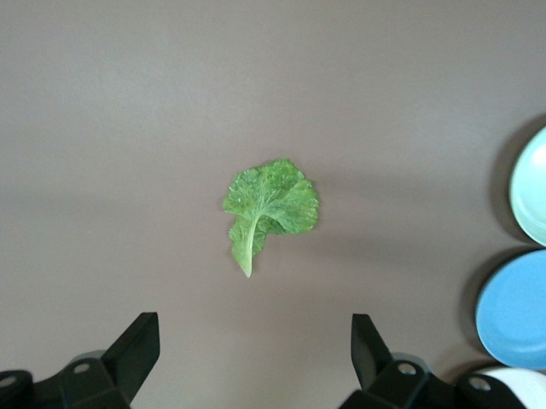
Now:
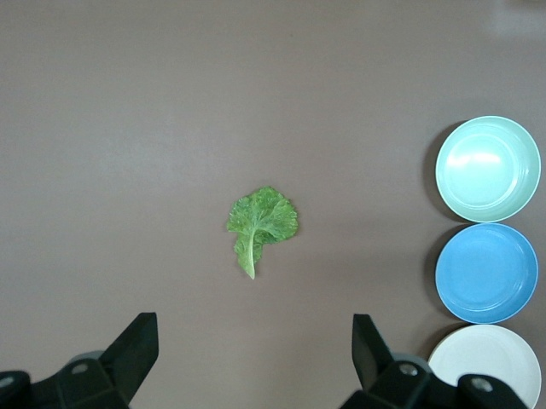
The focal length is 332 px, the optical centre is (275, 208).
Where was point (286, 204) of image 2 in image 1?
[307, 187]
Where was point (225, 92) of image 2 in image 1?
[246, 14]
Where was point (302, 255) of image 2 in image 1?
[315, 254]
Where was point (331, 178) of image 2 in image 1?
[371, 161]
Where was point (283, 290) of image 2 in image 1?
[284, 294]
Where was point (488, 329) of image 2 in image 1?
[524, 375]
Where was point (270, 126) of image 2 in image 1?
[302, 75]
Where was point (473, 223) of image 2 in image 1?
[540, 247]
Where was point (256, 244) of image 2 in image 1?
[258, 232]
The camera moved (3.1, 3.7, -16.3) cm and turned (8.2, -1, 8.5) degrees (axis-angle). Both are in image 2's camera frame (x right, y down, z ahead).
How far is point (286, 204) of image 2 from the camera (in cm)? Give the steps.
Match in image 1: (307, 187)
Lens distortion: small
Corrected for the turn = (307, 187) rotated by (-8.2, 1, -8.5) degrees = (313, 229)
Parallax in x = 313 - 286 = 27 px
Pixels from centre = 313 - 275 = 38 px
Depth = (focal length * move right - pixels from centre * move ahead) / parallax = (332 * 3.1 - 38 * (-16.3)) / 27 = (1029.2 - (-619.4)) / 27 = 1648.6 / 27 = 61.1 cm
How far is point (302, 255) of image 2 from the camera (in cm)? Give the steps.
Match in image 1: (315, 254)
Lens distortion: small
Corrected for the turn = (315, 254) rotated by (-8.2, 1, -8.5) degrees = (332, 297)
Parallax in y = 297 - 255 = 42 px
Pixels from centre = 297 - 208 = 89 px
Depth = (focal length * move down - pixels from centre * move ahead) / parallax = (332 * 3.7 - 89 * (-16.3)) / 42 = (1228.4 - (-1450.7)) / 42 = 2679.1 / 42 = 63.8 cm
